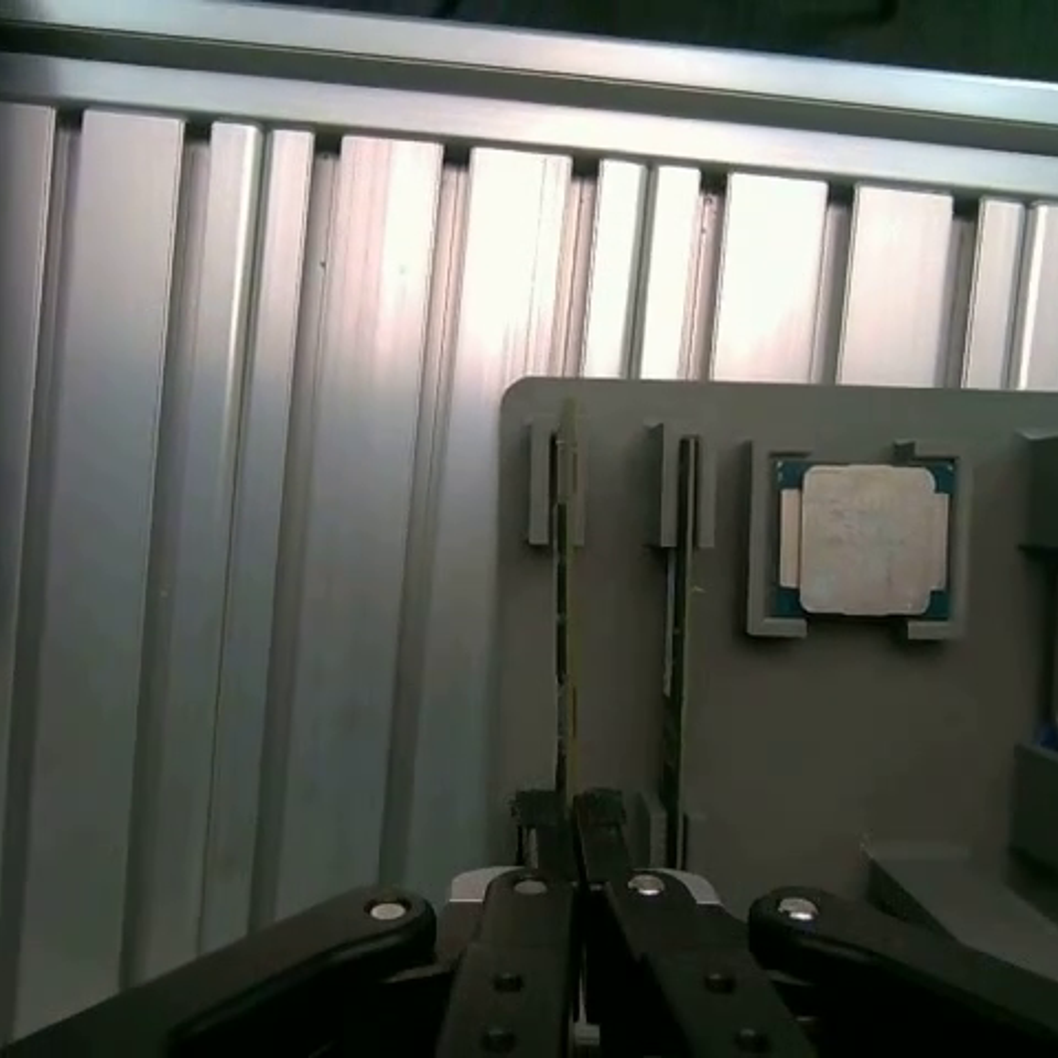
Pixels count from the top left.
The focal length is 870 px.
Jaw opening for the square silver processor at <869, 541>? About 4.8 centimetres, judging by the image.
